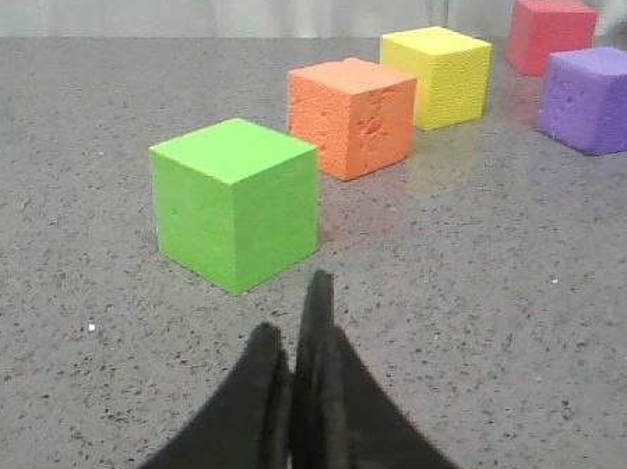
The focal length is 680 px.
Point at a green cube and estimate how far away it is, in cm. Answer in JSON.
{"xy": [235, 180], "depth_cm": 30.6}
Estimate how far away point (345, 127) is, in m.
0.429
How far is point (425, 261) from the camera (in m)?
0.362
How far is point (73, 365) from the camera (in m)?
0.288
